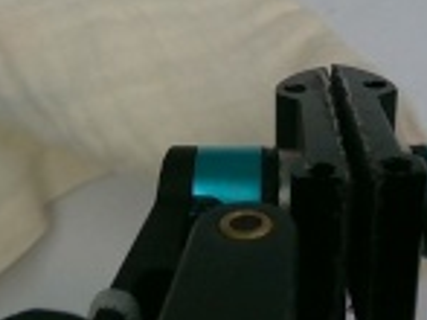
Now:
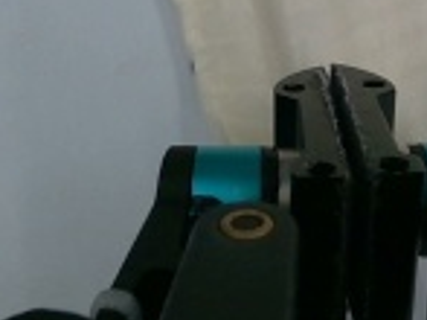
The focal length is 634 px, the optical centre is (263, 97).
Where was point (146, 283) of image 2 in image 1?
on the gripper
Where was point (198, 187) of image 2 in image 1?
on the gripper
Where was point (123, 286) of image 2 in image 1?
on the gripper
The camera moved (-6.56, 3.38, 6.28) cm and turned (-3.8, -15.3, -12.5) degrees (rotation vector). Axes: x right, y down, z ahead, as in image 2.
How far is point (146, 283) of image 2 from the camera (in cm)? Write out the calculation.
Same point in image 1: it moves with the camera, so can't triangulate
Depth ≈ 7.2 cm
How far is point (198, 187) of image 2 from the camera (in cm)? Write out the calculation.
Same point in image 1: it moves with the camera, so can't triangulate
Depth ≈ 8.3 cm
